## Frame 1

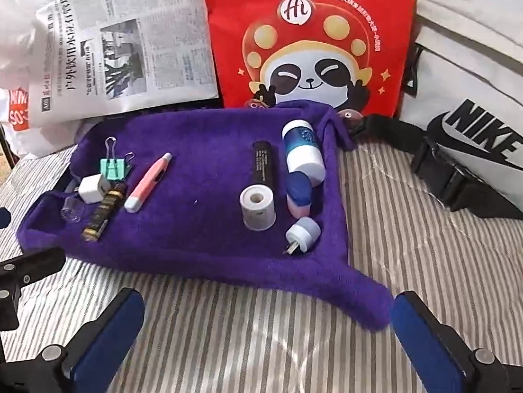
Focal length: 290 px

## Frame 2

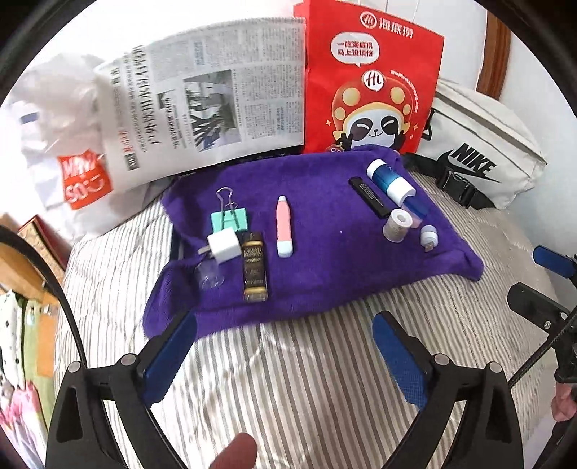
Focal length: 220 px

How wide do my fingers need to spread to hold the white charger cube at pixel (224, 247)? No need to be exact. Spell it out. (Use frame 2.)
three centimetres
